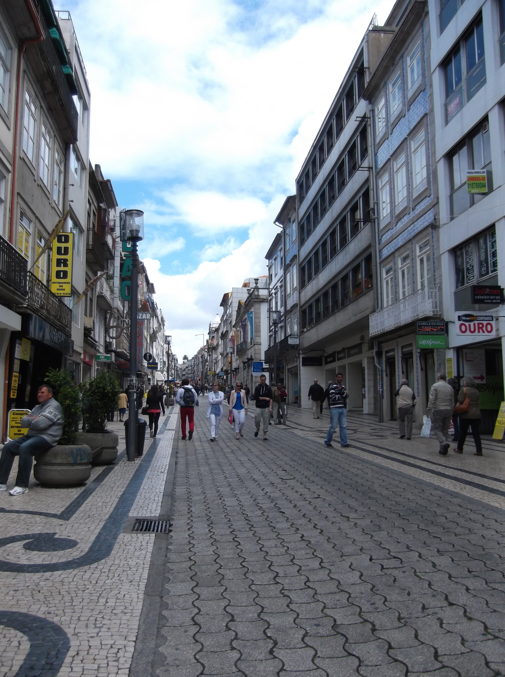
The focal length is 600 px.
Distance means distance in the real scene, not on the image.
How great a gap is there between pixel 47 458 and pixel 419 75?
1975 cm

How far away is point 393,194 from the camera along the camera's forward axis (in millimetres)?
24609

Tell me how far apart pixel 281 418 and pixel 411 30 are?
1562cm

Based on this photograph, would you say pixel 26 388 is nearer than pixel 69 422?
No

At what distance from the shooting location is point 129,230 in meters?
12.4

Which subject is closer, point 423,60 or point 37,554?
point 37,554

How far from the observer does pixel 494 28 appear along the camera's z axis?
16469 mm

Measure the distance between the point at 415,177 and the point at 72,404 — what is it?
1742cm

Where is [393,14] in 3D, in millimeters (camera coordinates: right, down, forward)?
(6327, -14508, 26891)

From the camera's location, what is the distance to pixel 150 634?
3.57 meters

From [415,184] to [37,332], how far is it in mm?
14362

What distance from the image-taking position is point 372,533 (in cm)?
589

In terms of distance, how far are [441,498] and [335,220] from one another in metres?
26.8

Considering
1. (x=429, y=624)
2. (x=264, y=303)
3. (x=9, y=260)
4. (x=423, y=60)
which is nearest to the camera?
(x=429, y=624)

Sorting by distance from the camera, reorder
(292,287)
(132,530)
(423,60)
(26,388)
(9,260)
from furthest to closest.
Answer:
(292,287), (423,60), (26,388), (9,260), (132,530)

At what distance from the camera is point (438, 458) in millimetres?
12109

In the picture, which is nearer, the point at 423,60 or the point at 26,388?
the point at 26,388

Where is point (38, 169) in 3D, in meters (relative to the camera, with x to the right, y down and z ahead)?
(-6.90, -5.46, 19.36)

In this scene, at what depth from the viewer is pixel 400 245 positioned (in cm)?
2355

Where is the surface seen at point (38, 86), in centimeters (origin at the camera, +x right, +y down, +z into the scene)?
(-684, -805, 1917)

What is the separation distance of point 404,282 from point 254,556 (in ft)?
64.6

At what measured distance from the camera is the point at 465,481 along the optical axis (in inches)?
356

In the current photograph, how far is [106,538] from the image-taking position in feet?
19.1
